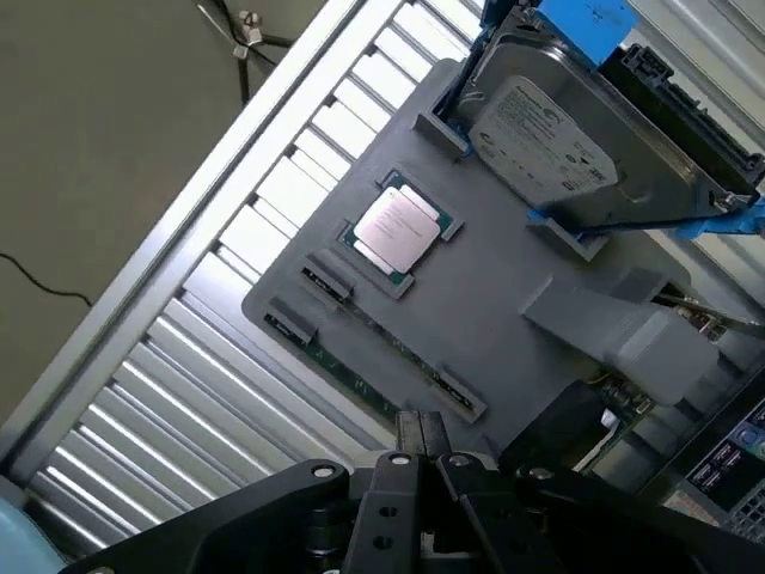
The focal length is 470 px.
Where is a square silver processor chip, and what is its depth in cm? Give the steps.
Location: (397, 227)
Endpoints: (371, 260), (423, 199)
Size in the image = √((423 - 371)² + (260 - 199)²) = 80 px
Actual size ≈ 4.8 cm
Distance = focal length × actual size / size in the image = 470 × 4.8 / 80 = 28.2 cm
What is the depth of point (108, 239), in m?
1.112
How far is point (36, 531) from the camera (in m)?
0.293
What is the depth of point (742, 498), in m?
0.271
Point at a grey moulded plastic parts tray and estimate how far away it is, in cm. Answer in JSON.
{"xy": [436, 337], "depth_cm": 30.7}
